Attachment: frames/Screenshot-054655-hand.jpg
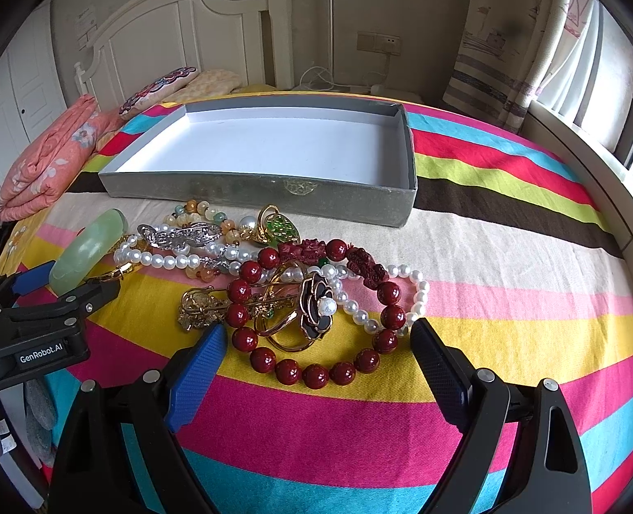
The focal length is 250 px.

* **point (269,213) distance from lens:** 14.9cm
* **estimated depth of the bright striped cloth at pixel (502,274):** 13.5cm
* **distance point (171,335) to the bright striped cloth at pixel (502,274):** 20.6cm
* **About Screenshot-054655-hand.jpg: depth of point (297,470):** 7.9cm
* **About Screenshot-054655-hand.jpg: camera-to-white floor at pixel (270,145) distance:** 22.6cm
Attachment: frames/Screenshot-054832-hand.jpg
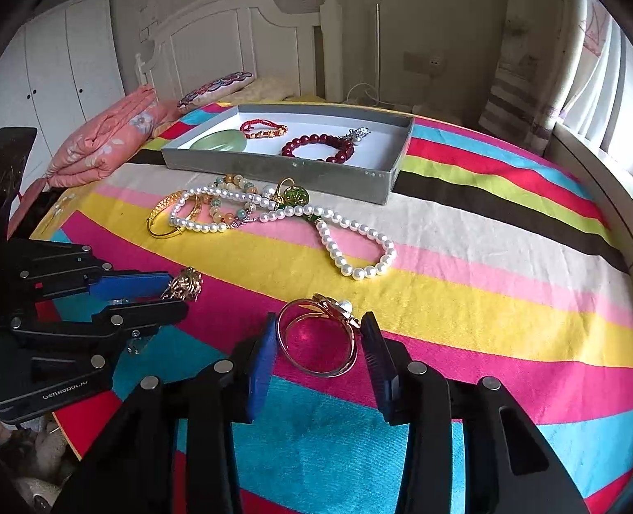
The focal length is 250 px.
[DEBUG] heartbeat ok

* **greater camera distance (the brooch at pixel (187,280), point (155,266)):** point (155,266)
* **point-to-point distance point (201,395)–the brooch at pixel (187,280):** 10.5cm
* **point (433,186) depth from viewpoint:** 21.8cm
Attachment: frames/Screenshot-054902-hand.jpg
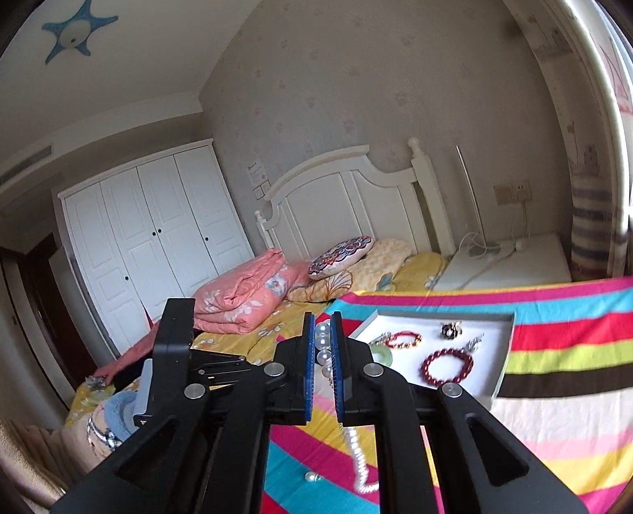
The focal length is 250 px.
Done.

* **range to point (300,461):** 25.0cm
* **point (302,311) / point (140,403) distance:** 106.5cm
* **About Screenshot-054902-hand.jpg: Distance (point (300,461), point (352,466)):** 7.4cm
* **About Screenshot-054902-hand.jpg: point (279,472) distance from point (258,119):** 205.7cm
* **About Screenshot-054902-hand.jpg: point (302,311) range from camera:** 119.9cm
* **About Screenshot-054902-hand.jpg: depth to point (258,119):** 173.1cm
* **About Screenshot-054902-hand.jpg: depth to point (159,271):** 196.4cm
